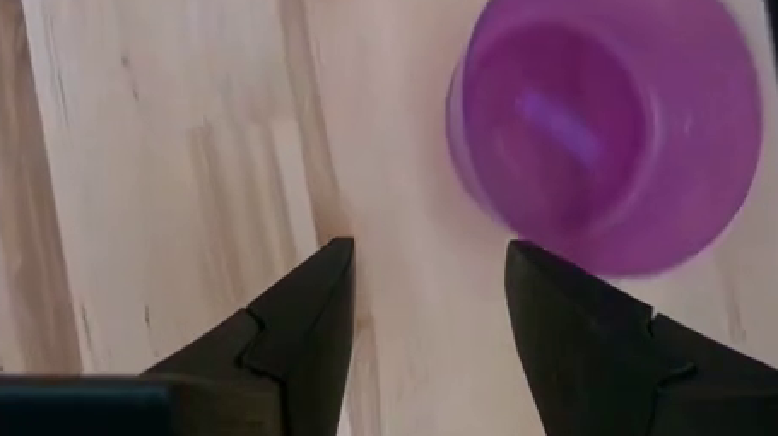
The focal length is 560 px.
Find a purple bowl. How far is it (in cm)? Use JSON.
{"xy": [604, 103], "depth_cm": 24.4}
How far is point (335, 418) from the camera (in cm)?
8.7
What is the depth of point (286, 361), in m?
0.062
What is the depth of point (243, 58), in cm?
21.2
